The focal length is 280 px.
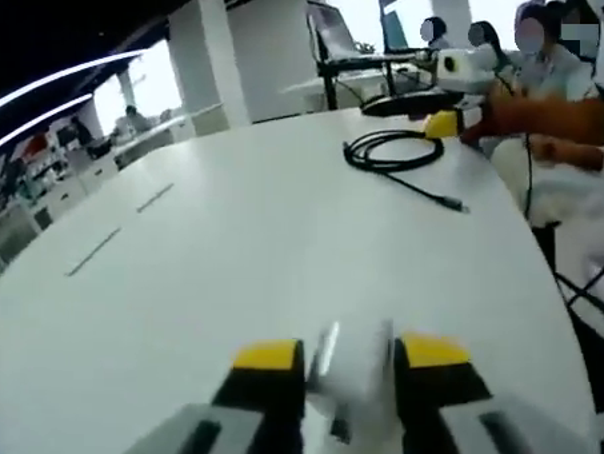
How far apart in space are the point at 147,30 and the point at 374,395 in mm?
5946

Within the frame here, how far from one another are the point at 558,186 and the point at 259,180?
51.8 cm

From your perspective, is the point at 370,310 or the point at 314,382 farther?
the point at 370,310

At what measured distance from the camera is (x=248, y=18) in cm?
426.1

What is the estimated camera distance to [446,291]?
16.6 cm

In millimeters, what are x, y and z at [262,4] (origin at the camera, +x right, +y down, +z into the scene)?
(-951, -4124, 4052)

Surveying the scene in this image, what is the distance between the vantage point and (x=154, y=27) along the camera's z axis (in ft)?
12.20

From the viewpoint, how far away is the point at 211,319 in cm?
20.3

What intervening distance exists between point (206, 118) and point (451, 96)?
441.5 centimetres

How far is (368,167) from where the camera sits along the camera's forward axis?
35.1 centimetres

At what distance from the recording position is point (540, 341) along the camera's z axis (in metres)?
0.11

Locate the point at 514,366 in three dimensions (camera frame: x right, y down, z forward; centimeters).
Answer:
(10.9, 7.9, 10.5)

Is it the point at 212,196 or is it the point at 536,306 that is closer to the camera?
the point at 536,306

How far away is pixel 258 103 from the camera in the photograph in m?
5.22

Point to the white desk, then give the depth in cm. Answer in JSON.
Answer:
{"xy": [247, 238], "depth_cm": 29.0}

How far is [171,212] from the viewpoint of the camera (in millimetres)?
413

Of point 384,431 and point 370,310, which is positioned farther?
point 370,310

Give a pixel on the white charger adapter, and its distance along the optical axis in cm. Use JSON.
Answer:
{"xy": [354, 374], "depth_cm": 10.1}

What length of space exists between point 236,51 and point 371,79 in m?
4.01

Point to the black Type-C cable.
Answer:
(391, 150)
